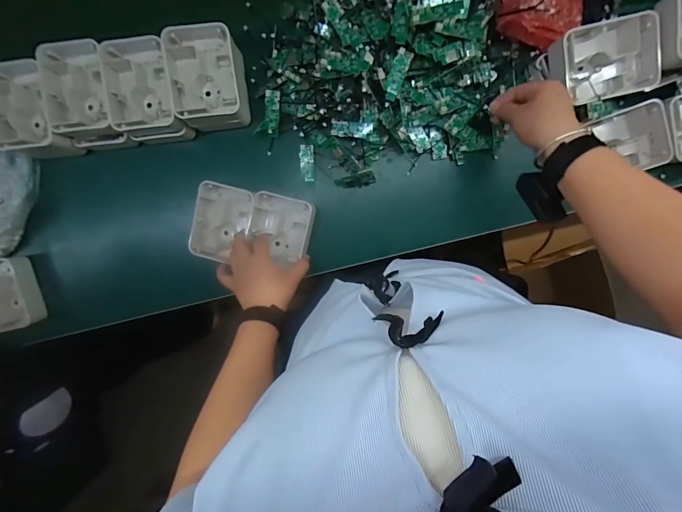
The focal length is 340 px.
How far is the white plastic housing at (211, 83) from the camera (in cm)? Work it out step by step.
Edge pixels: (197, 24), (215, 130)
True span ≈ 17.0 cm
Span in the image = sqrt((215 - 197)^2 + (130 - 24)^2) = 108 px
Depth = focal length * true span / span in the image = 340 * 17.0 / 108 = 53.5 cm
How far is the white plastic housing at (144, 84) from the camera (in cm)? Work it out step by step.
Edge pixels: (137, 36), (153, 131)
True span ≈ 15.0 cm
Span in the image = sqrt((153 - 137)^2 + (131 - 36)^2) = 96 px
Depth = focal length * true span / span in the image = 340 * 15.0 / 96 = 53.1 cm
